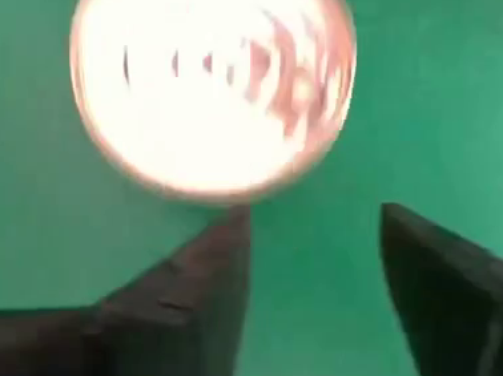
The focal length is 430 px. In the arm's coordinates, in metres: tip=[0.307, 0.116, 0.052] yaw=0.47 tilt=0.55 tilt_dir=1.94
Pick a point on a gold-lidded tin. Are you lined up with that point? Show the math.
Gold-lidded tin: pixel (213, 47)
Going straight down, the gripper lands at: (295, 225)
Offset right in the picture ≈ -0.029 m
Offset up in the picture ≈ 0.055 m
Picture right, in the arm's axes = (cos(yaw), sin(yaw)) = (cos(0.47), sin(0.47)) = (0.892, 0.453)
Picture up, in the arm's axes = (-sin(yaw), cos(yaw)) = (-0.453, 0.892)
Move = offset right × picture right + offset up × picture up = -0.029 × (0.892, 0.453) + 0.055 × (-0.453, 0.892) = (-0.051, 0.036) m
New position = tip + move = (0.307, 0.116) + (-0.051, 0.036) = (0.256, 0.152) m
Length of the move = √((-0.051)² + 0.036²) = 0.062 m
Lined up (within 0.02 m)? 0.062 ≥ 0.02, so no
